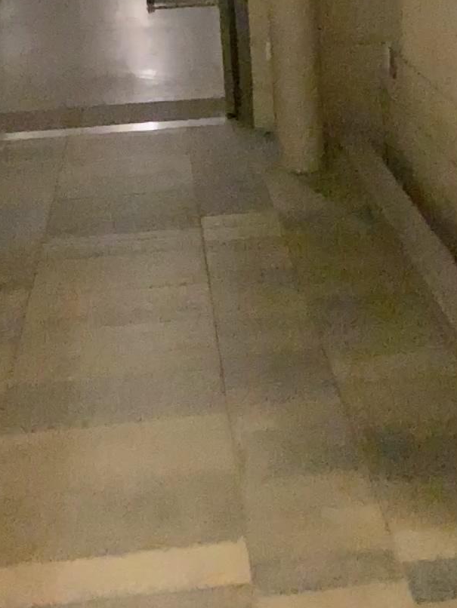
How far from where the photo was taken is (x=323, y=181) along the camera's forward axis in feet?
16.2

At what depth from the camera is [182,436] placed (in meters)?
3.06

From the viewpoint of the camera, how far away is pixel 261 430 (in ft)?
10.1

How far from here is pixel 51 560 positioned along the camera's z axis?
8.49ft

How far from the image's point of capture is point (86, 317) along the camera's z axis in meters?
3.80

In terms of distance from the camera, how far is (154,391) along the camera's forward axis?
3.31m

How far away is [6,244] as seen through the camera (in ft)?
14.6

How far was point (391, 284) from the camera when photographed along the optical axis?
3.93m

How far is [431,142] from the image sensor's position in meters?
4.58
